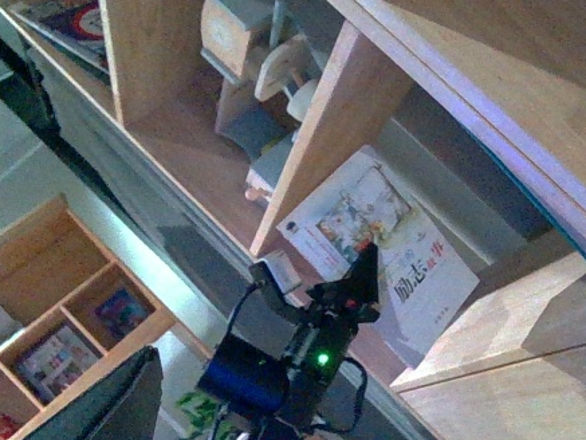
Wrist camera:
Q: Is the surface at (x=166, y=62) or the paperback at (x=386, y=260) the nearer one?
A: The paperback at (x=386, y=260).
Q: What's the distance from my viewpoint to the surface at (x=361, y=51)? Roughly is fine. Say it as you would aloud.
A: Four hundred seventy-three millimetres.
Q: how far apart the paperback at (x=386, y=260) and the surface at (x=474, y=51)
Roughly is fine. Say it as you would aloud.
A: Two hundred ninety-nine millimetres.
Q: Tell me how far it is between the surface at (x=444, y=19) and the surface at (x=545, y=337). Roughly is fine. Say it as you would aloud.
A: Three hundred twenty-three millimetres.
